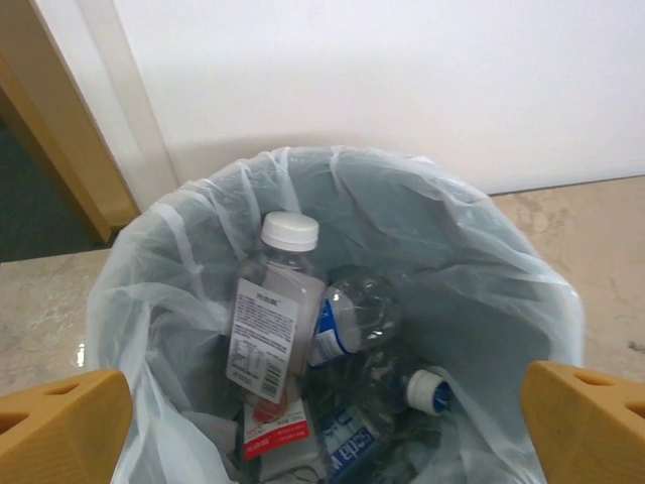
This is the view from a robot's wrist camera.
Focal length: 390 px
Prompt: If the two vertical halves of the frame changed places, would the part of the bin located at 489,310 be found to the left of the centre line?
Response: Yes

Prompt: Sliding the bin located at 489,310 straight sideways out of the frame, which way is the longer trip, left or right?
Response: Left

